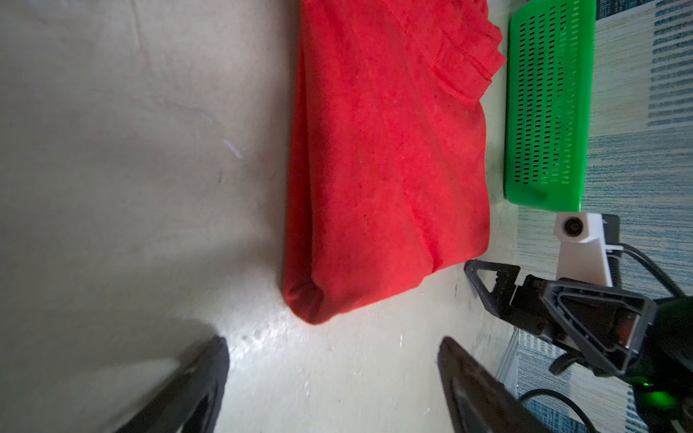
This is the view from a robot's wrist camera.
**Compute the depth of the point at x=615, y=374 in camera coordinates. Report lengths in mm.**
around 205mm

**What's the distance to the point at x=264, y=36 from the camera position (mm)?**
around 102mm

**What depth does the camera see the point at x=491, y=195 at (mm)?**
around 373mm

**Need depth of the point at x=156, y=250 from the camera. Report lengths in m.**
around 0.080m

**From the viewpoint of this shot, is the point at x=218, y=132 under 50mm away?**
no

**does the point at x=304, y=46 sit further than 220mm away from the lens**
no

